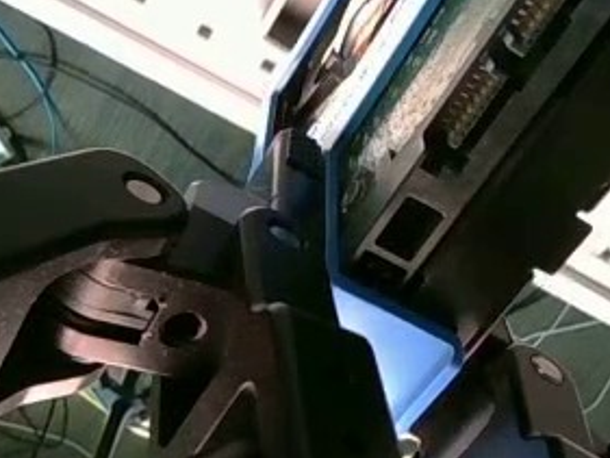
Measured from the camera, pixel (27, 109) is 143.2 cm away.
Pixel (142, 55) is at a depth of 49.6 cm.
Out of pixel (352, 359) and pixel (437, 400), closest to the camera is pixel (352, 359).
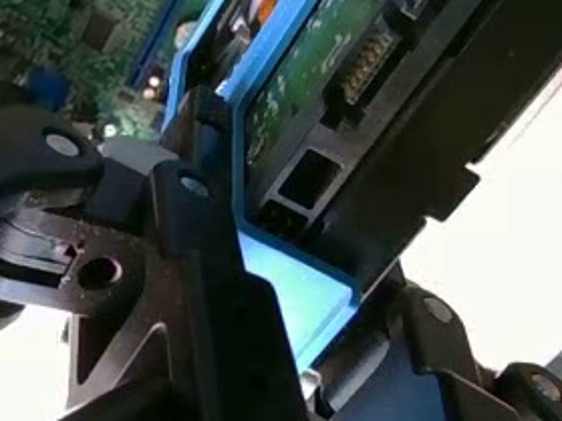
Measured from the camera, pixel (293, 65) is 14.7 cm away.
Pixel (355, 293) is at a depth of 13.4 cm.
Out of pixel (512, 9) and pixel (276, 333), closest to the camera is pixel (276, 333).
